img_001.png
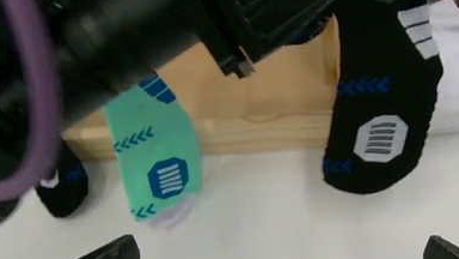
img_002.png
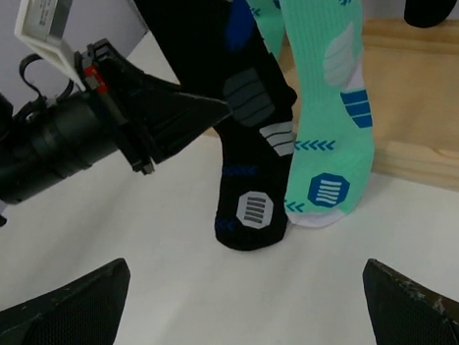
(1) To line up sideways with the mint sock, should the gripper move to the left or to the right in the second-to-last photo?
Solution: left
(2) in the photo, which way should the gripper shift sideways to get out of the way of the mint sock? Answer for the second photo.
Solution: left
